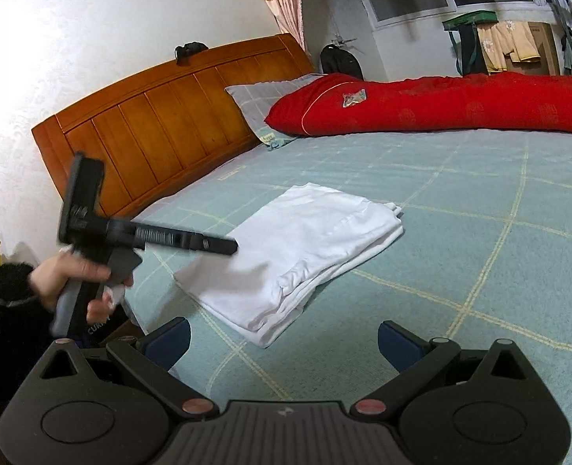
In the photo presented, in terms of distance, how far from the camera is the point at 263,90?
142.9cm

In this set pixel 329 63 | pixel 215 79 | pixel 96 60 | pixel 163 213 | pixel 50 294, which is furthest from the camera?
pixel 329 63

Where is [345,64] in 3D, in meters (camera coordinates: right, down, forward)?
(0.486, -1.391, 2.088)

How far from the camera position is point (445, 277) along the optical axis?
0.810 ft

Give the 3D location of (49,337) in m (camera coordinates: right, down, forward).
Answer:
(-0.253, 0.106, 0.219)

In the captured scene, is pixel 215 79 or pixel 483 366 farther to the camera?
pixel 215 79

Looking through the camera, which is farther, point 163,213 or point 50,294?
point 163,213

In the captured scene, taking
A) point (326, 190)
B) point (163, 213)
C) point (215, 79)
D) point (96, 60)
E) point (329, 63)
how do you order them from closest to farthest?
point (326, 190)
point (163, 213)
point (96, 60)
point (215, 79)
point (329, 63)

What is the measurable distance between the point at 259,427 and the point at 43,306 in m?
0.307

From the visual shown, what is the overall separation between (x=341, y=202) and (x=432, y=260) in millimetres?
207

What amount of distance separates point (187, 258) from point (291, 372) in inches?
12.54

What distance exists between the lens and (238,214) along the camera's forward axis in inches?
22.41

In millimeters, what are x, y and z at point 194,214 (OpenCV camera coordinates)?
(-217, -44, 672)

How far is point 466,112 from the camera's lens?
51.5 cm

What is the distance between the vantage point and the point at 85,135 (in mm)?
993

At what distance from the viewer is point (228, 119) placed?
4.700 ft

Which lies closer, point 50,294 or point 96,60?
point 50,294

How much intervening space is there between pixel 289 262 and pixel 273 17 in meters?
1.961

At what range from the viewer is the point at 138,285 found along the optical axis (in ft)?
1.524

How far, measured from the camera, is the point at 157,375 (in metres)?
0.065

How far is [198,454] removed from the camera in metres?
0.039

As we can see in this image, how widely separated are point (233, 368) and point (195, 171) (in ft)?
4.000

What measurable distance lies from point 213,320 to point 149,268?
263mm
